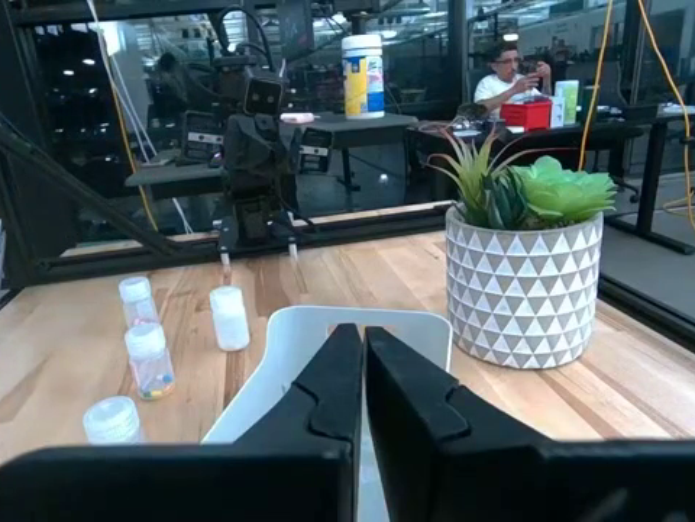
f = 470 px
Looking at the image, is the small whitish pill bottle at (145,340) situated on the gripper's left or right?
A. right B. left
B.
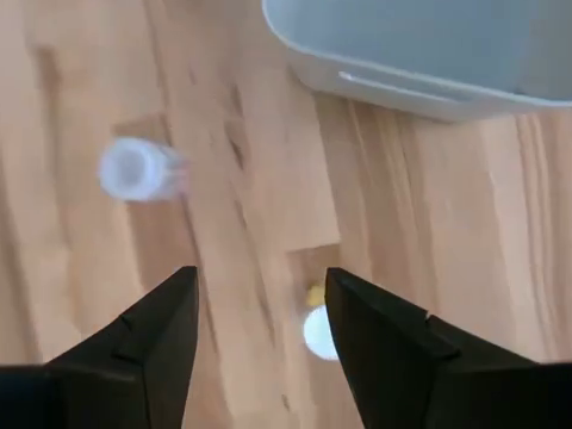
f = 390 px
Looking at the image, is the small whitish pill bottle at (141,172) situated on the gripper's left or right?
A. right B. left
B.
